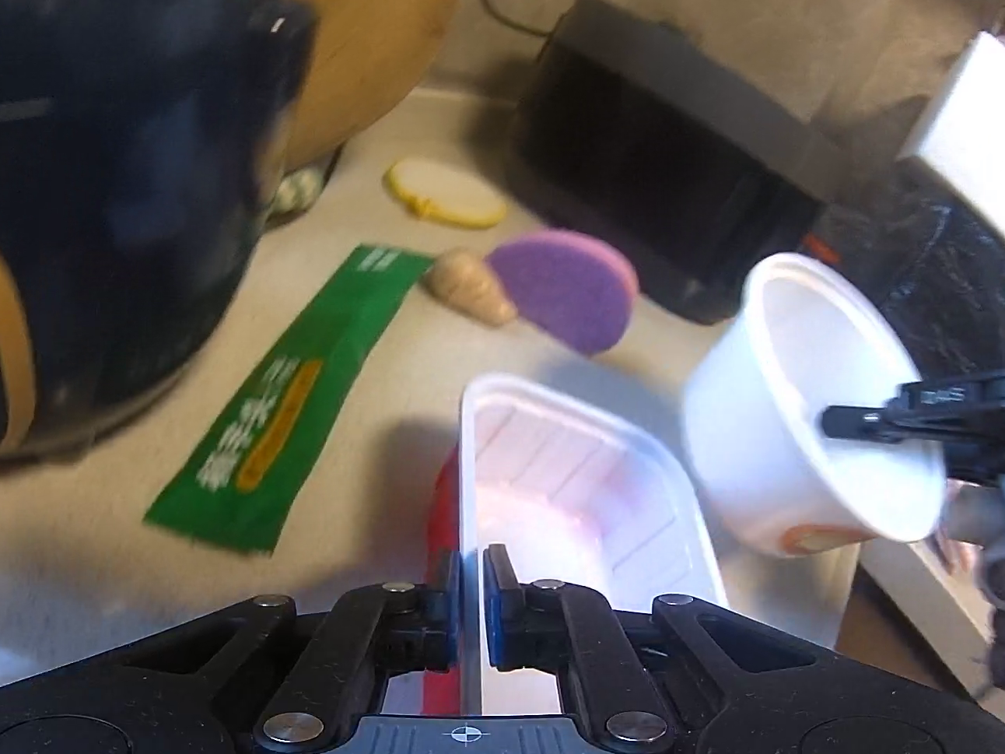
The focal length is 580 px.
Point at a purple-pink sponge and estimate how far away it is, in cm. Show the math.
Position in the image: (576, 288)
Edge pixels: (507, 243), (629, 321)
Apparent size = √((629 - 507)² + (321 - 243)²) = 145 px
Actual size ≈ 9.7 cm
Depth = focal length · actual size / apparent size = 580 · 9.7 / 145 = 38.8 cm
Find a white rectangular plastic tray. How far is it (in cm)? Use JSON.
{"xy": [585, 499], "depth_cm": 23.5}
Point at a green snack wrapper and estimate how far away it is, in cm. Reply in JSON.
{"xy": [235, 492], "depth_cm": 21.7}
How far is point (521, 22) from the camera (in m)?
0.585
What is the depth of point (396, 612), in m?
0.100
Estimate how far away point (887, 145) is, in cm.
68.2
